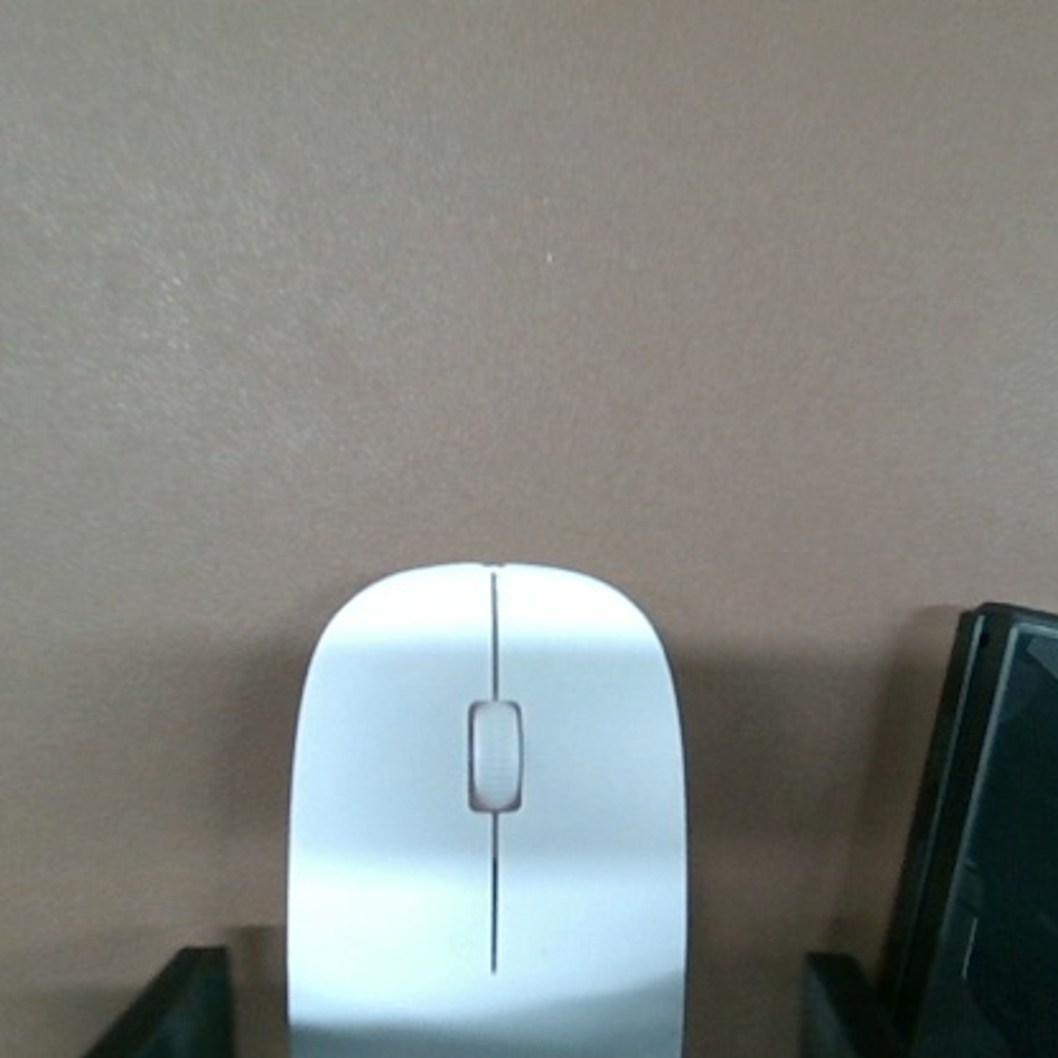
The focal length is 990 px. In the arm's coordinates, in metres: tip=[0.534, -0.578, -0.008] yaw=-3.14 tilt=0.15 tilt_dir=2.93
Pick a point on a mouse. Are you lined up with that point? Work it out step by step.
Mouse: pixel (489, 873)
Going straight down, the gripper lands at: (518, 976)
Offset right in the image: about -0.005 m
Offset up in the image: about 0.025 m
Image right, in the arm's axes = (cos(yaw), sin(yaw)) = (cos(-3.14), sin(-3.14)) = (-1.000, -0.002)
Image up, in the arm's axes = (-sin(yaw), cos(yaw)) = (0.002, -1.000)
Move = offset right * image right + offset up * image up = -0.005 * (-1.000, -0.002) + 0.025 * (0.002, -1.000) = (0.005, -0.025) m
Target = tip + move = (0.534, -0.578) + (0.005, -0.025) = (0.539, -0.603) m
Distance to move = sqrt(0.005^2 + (-0.025)^2) = 0.025 m
Lined up (within 0.02 m)? 0.025 >= 0.02, so no
